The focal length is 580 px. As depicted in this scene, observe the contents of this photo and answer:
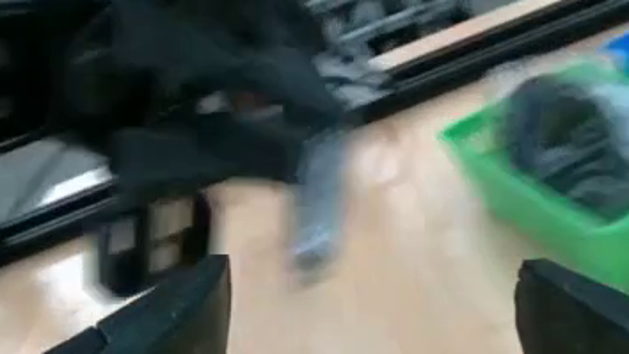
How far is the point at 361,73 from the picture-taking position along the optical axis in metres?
0.582

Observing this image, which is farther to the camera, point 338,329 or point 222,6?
point 338,329

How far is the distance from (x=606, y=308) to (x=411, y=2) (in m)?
2.152

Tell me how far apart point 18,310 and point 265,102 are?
1.421 ft

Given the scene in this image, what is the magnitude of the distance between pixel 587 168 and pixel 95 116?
0.745ft

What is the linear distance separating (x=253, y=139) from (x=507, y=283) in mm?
204

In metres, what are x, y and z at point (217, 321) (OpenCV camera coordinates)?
(-0.016, 0.024, 0.094)

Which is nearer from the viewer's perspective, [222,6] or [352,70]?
[222,6]

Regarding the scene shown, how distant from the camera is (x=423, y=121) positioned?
0.520 m

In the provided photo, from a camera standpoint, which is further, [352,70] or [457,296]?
[352,70]

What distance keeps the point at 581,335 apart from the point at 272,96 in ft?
0.362

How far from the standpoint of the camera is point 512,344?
283mm

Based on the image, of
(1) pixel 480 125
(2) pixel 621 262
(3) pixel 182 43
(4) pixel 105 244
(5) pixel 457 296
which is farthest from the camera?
(1) pixel 480 125

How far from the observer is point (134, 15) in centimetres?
16.8

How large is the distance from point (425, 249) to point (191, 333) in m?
0.304

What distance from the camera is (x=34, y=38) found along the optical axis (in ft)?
0.604

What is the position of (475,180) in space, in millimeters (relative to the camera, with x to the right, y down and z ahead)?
(102, 2, 364)

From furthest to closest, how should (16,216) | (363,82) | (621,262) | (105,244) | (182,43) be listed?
(16,216) → (363,82) → (621,262) → (105,244) → (182,43)

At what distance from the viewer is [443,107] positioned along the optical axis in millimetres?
530

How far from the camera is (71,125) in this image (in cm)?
19.8

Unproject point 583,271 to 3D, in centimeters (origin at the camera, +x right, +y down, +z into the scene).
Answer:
(13.7, 4.8, 29.1)

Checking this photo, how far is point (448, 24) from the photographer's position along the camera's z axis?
214.1cm

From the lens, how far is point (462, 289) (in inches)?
12.91
